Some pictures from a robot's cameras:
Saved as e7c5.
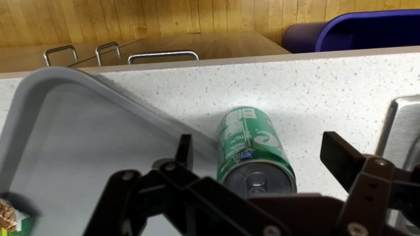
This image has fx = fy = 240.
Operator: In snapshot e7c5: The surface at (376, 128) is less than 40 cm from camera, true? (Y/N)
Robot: Y
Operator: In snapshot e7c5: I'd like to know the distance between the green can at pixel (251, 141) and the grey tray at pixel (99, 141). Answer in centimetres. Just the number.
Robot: 18.3
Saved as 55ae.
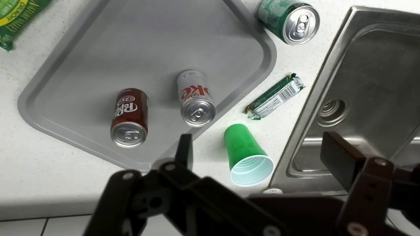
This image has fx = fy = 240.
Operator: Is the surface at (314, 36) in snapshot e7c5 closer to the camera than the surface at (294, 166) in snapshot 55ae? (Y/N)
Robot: Y
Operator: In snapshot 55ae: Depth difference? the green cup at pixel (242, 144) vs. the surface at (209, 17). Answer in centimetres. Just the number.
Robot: 9.0
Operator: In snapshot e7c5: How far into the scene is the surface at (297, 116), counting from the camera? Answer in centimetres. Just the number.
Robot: 25.4
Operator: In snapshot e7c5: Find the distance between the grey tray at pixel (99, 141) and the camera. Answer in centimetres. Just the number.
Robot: 27.1
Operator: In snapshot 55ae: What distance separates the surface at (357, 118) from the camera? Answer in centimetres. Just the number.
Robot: 80.6
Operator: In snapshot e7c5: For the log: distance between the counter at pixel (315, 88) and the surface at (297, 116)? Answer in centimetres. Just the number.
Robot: 3.4
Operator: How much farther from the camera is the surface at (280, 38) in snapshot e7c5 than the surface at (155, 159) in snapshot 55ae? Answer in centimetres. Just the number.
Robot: 50.3
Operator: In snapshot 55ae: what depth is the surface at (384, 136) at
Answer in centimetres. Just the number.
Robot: 78.3
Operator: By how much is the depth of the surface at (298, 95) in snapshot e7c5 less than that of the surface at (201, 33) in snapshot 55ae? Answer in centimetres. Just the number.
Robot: 16.5
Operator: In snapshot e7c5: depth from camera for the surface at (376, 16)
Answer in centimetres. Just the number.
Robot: 57.5
